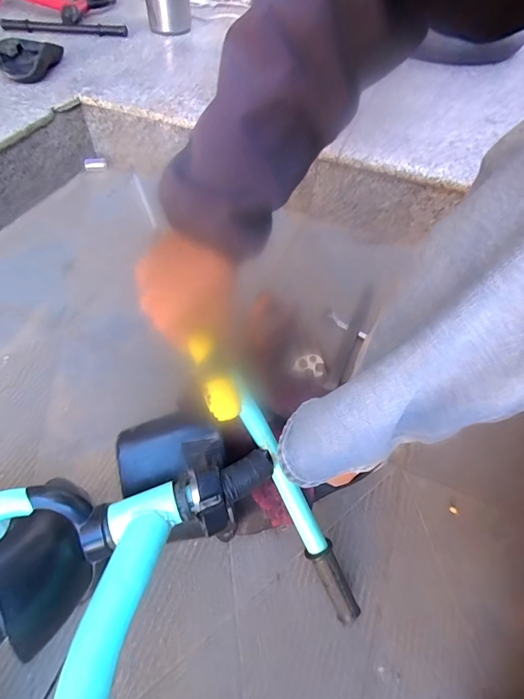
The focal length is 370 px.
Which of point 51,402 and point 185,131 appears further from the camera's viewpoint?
point 185,131

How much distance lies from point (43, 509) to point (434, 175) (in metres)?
0.771

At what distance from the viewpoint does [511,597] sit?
448mm

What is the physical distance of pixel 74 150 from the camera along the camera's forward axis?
0.831 m

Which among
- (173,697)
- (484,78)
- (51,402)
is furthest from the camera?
(484,78)

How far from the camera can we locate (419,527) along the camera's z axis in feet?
1.633

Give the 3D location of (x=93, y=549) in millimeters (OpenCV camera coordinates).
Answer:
(-150, 177, 323)

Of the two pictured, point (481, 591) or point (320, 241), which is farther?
point (320, 241)

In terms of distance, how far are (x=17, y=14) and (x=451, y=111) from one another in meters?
1.098

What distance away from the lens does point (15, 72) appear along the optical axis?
0.762 meters

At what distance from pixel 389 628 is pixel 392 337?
37.3 cm

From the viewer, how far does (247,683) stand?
0.390 metres

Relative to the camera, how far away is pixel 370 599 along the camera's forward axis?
17.39 inches

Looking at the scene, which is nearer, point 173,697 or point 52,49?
point 173,697

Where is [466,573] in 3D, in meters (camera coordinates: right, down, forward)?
(0.245, 0.268, 0.462)

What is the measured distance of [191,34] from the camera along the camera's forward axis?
1.041 metres

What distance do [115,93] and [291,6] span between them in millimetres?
763

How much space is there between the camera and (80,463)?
494 mm

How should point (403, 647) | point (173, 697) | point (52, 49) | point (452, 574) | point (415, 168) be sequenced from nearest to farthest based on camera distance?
point (173, 697)
point (403, 647)
point (452, 574)
point (415, 168)
point (52, 49)

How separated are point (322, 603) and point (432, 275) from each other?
40.2 cm

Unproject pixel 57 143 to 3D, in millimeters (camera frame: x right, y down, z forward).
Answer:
(-447, -449, 770)

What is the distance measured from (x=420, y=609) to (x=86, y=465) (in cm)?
44.8

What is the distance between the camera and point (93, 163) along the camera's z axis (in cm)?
87.9
